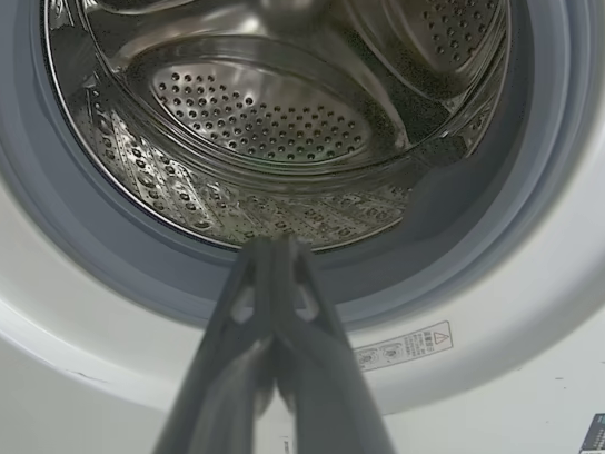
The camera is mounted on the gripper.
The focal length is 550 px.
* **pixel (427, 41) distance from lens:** 0.66 m
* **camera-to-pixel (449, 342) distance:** 0.40 m
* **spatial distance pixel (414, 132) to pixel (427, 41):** 0.13 m
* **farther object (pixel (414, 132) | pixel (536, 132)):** pixel (414, 132)
